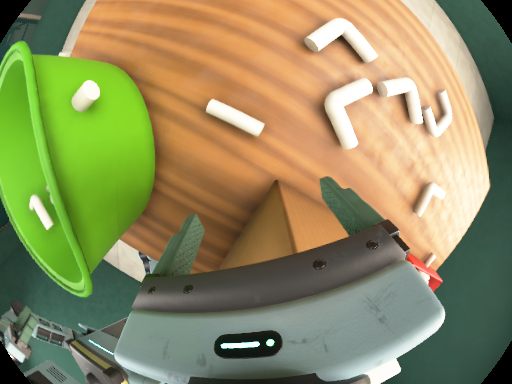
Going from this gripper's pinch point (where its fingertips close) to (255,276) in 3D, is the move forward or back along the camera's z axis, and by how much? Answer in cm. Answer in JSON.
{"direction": "back", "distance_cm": 9.4}

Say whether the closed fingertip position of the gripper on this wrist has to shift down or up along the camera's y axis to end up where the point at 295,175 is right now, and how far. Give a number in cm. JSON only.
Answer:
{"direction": "up", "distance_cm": 4.2}

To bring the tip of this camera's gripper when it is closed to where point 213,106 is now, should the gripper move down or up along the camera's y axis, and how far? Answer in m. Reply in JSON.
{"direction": "up", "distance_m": 0.139}

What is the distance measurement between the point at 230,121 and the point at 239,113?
1.8cm

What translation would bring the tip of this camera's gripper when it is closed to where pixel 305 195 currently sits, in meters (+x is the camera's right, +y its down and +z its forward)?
(0.088, -0.006, 0.163)

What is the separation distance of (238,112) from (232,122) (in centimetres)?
1.8

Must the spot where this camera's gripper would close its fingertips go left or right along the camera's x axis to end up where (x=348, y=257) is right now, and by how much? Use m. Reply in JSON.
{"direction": "right", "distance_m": 0.029}

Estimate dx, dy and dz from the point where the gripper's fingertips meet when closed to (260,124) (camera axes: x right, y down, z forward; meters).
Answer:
(0.005, -0.114, 0.102)

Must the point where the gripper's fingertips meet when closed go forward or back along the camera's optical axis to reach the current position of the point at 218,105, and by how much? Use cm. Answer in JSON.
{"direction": "forward", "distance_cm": 8.8}

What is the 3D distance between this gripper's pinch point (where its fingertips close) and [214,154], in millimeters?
177

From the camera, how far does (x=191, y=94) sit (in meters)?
0.250

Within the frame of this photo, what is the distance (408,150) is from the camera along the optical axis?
27.9cm

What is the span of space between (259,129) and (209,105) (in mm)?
84

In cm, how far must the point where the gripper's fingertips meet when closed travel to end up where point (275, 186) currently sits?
14.0

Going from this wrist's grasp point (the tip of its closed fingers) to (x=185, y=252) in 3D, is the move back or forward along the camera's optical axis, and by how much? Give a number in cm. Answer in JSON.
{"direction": "back", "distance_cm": 3.5}

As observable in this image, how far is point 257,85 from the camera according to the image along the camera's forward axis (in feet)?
0.807

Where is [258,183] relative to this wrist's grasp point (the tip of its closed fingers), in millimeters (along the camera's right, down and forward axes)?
(2, -27, 163)

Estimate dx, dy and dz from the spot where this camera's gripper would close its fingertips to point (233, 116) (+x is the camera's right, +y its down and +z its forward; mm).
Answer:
(-35, -124, 94)

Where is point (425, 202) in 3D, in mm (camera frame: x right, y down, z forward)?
(422, 26, 301)

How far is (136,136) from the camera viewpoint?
21.9 cm
